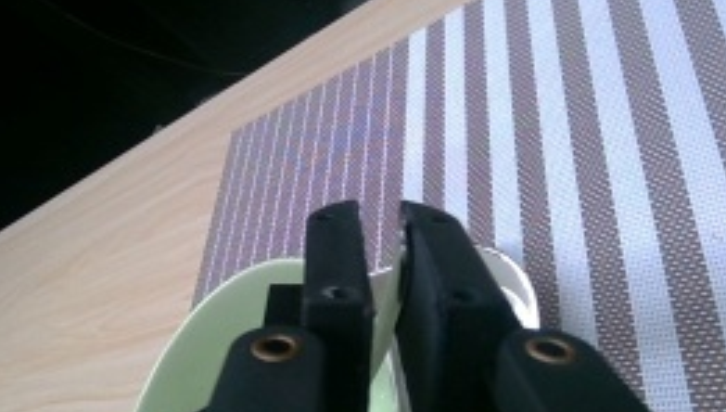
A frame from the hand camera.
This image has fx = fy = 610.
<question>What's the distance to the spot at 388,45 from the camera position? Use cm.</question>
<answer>Roughly 35.4 centimeters.</answer>
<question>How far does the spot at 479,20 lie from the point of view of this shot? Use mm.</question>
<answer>Roughly 310 millimeters.</answer>
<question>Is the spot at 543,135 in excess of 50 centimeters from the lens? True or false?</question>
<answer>False.</answer>
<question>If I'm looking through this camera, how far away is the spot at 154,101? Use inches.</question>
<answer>Roughly 65.3 inches.</answer>
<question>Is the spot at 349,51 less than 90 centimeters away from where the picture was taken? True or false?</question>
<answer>True.</answer>
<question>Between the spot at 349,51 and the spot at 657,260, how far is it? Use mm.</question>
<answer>Roughly 236 millimeters.</answer>
